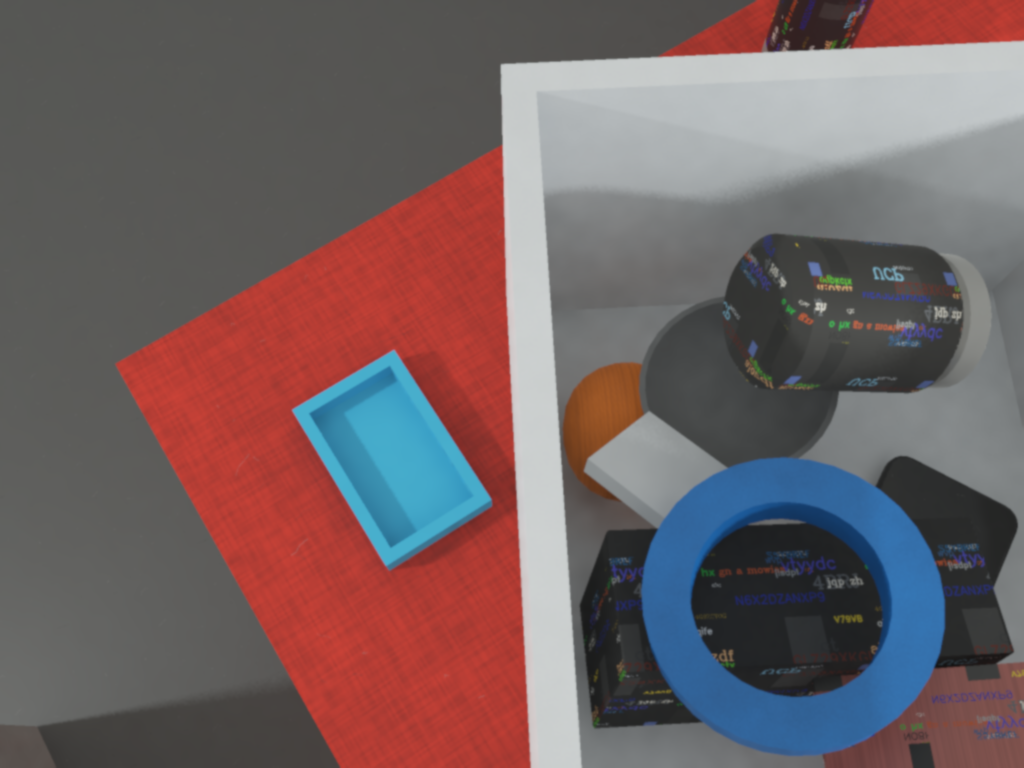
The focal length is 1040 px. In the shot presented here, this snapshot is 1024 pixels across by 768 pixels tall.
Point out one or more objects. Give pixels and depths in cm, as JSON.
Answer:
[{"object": "jar", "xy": [854, 316], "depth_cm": 42.4}, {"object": "tile", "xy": [651, 467], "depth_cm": 47.0}]

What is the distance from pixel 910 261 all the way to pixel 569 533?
9.03 inches

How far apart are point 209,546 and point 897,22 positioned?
93.2cm

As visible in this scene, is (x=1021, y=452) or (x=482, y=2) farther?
(x=482, y=2)

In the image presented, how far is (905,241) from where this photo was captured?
0.55 meters

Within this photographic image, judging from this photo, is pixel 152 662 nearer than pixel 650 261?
No

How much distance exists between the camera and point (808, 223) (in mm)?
523

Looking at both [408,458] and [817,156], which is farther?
[408,458]

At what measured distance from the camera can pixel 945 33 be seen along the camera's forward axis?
679 millimetres

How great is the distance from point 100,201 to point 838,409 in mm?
1119

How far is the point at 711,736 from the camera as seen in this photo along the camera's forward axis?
53.2 centimetres

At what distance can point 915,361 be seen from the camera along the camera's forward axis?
0.44 meters

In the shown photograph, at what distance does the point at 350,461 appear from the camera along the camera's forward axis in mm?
582

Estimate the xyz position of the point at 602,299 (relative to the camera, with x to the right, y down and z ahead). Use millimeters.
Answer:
(52, -49, 600)

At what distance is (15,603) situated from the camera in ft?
3.99

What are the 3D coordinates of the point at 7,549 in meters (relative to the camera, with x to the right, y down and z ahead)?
(-0.600, 0.197, 1.237)

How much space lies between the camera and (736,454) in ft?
1.65

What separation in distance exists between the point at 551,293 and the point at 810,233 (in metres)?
0.14
